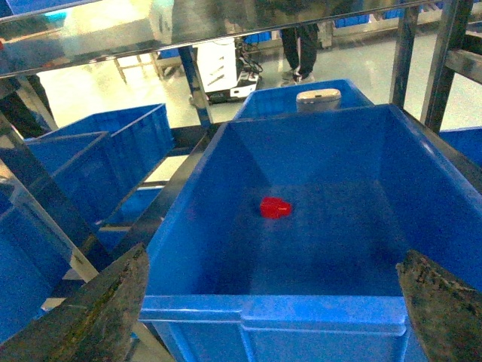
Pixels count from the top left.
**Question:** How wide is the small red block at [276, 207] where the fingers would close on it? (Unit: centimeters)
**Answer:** It measures about 4.6 centimeters.

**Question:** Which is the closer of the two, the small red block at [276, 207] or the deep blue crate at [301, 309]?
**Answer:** The deep blue crate, I think.

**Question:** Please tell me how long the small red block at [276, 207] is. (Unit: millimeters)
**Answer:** 68 millimeters end to end.

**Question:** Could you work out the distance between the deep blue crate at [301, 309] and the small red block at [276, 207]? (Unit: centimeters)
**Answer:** My estimate is 39.7 centimeters.

